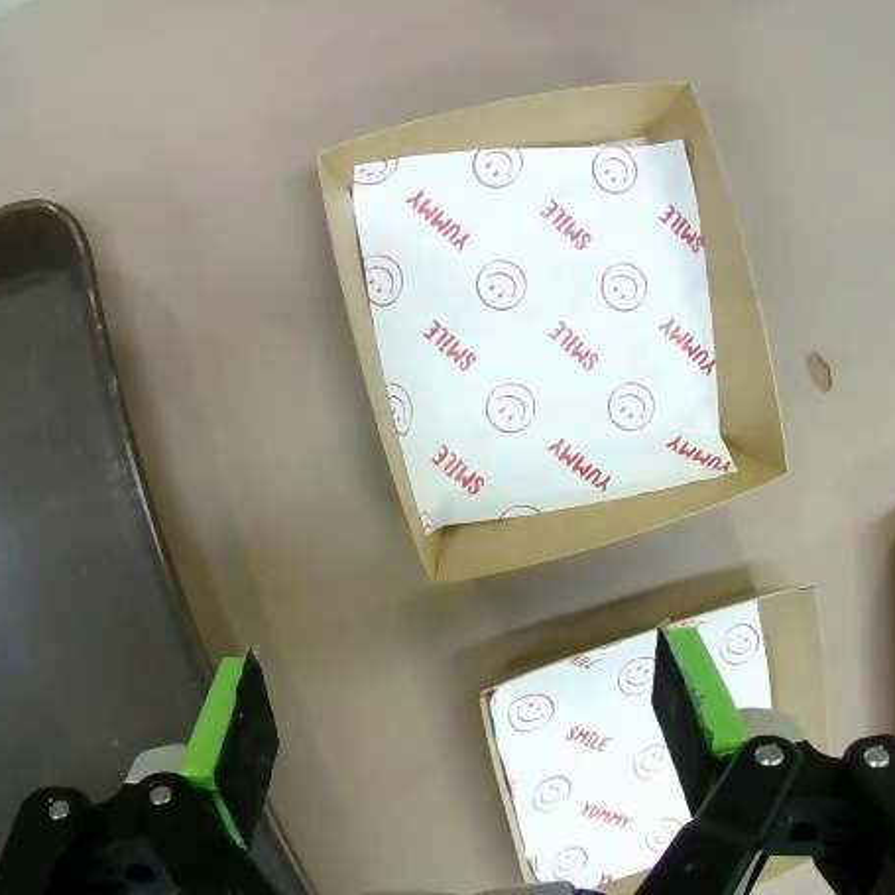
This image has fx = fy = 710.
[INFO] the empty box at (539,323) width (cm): 14
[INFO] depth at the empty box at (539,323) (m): 0.26
